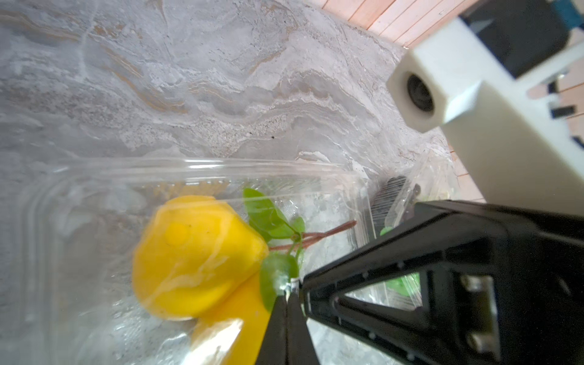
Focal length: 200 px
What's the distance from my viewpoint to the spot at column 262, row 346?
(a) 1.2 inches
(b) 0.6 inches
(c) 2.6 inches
(c)
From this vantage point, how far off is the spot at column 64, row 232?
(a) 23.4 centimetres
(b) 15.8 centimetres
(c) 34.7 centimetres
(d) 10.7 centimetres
(d)
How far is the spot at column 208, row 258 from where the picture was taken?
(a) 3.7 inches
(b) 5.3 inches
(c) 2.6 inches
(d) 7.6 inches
(a)
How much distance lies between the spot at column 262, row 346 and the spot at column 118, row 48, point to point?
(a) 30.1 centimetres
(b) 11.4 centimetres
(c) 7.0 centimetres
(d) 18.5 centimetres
(d)
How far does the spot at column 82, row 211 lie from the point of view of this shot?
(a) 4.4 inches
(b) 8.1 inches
(a)
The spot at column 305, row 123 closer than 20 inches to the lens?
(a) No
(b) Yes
(b)
